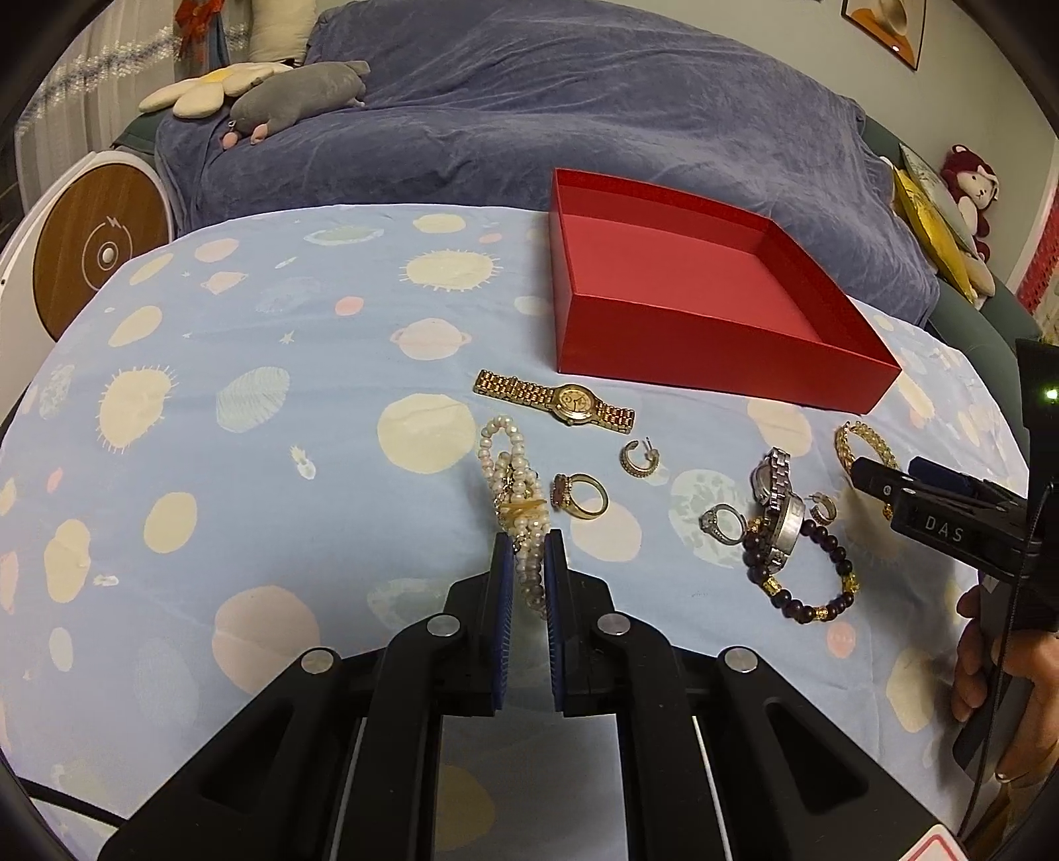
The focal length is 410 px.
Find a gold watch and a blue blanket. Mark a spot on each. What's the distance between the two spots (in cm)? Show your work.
Gold watch: at (556, 401), depth ≈ 19.3 cm
Blue blanket: at (562, 126), depth ≈ 70.0 cm
Difference across the image ≈ 68.1 cm
Depth difference = 70.0 − 19.3 = 50.7 cm
Straight-line distance = √(difference across the image² + depth difference²) = √(68.1² + 50.7²) = 84.9 cm
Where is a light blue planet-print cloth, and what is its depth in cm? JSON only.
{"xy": [232, 410], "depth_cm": 17.2}
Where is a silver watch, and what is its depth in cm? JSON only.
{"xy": [774, 500], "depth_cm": 16.2}
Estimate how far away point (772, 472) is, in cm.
18.3
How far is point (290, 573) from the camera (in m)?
0.130
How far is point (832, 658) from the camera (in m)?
0.128
